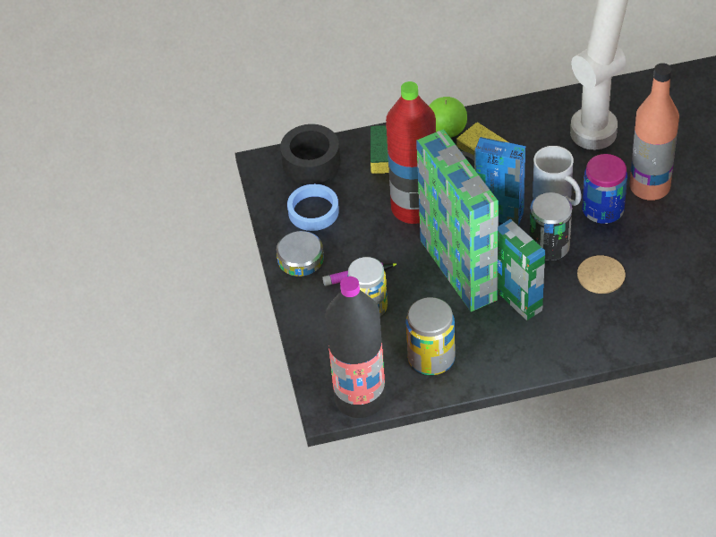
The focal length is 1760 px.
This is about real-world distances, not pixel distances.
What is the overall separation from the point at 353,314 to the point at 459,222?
300 mm

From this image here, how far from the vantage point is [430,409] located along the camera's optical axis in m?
3.005

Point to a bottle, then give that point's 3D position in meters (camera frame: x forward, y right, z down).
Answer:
(355,351), at (2.854, -0.004, 0.134)

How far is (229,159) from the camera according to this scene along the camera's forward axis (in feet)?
14.057

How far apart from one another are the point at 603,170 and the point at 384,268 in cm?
43.3

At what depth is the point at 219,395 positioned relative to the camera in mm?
3843

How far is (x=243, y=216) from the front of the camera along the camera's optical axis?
4.167 m

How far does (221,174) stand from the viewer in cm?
425.4

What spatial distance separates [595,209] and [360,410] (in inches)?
23.57

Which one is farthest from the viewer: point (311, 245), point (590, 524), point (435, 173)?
point (590, 524)

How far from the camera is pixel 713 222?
3233mm

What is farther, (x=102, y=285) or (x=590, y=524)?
(x=102, y=285)

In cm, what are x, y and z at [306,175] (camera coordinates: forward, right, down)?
(332.9, -9.7, -17.5)

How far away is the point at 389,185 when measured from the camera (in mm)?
3253

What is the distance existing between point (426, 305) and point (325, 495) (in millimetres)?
813

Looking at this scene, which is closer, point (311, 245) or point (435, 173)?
point (435, 173)

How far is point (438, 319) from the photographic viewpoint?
116.92 inches

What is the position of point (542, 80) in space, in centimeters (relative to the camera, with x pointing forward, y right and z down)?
(439.9, 46.1, -47.0)
